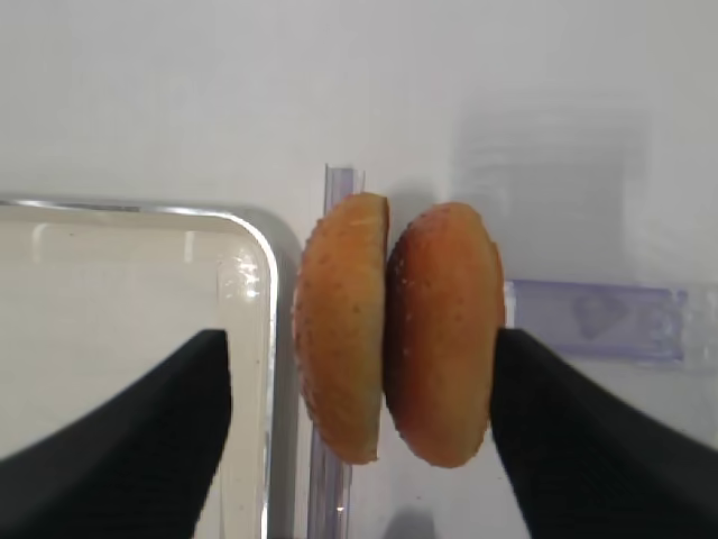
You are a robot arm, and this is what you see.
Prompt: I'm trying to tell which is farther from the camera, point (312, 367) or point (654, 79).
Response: Probably point (654, 79).

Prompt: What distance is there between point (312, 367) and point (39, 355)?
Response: The distance is about 18.4 cm.

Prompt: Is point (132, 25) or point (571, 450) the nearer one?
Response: Point (571, 450) is nearer the lens.

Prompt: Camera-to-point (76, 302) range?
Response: Close to 27.0 cm.

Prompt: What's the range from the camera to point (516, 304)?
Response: 25.3 cm from the camera.

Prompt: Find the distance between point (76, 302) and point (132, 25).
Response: 13.6 cm or so.

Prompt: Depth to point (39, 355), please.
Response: The depth is 27.2 cm.

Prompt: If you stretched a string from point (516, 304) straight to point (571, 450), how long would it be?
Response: Roughly 17.5 cm in a straight line.

